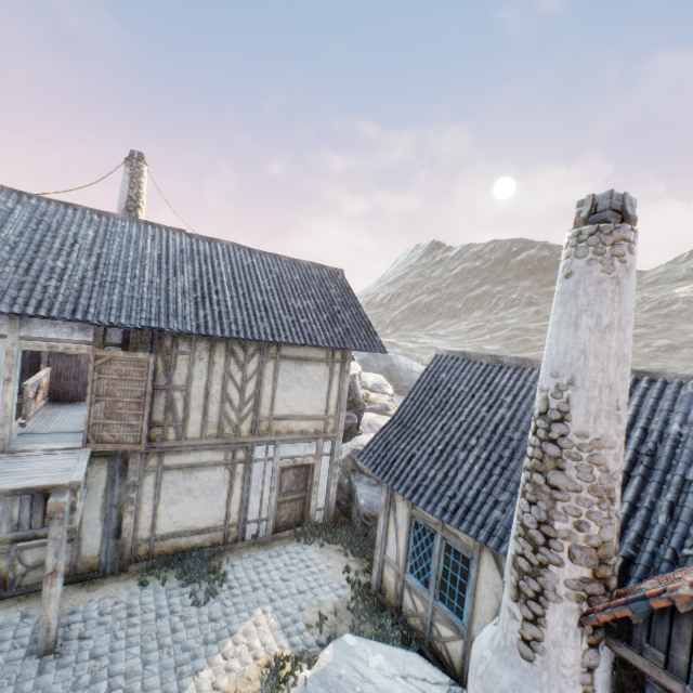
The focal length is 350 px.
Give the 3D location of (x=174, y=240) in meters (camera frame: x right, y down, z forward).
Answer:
(-5.17, -3.18, 10.43)

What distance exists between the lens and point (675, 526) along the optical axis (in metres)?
4.43

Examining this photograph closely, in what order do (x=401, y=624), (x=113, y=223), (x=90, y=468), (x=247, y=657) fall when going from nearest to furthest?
(x=247, y=657) < (x=401, y=624) < (x=90, y=468) < (x=113, y=223)

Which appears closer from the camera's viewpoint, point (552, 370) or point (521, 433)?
point (552, 370)

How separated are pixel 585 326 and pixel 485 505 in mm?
3659

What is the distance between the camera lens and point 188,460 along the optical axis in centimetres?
885

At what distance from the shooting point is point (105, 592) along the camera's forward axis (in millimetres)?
7570

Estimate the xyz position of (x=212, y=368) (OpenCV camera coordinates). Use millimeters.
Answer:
(-3467, 576, 8984)

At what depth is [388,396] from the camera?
27.9m

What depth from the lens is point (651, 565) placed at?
428 cm

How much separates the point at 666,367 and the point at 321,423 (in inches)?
2034

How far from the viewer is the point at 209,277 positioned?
9.88 metres

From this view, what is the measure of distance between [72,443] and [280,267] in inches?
299

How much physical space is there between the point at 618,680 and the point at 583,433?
274 centimetres

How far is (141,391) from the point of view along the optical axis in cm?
784

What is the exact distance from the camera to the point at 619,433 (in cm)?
392

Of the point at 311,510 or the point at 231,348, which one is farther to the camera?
the point at 311,510

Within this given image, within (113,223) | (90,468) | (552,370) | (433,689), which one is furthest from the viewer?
(113,223)

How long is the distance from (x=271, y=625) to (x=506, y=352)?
5851 cm

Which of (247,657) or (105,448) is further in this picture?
(105,448)

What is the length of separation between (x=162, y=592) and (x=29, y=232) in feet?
29.0

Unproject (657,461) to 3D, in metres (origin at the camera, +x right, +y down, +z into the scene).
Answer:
(4.51, 1.67, 5.02)

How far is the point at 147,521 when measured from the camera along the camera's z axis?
27.7 ft
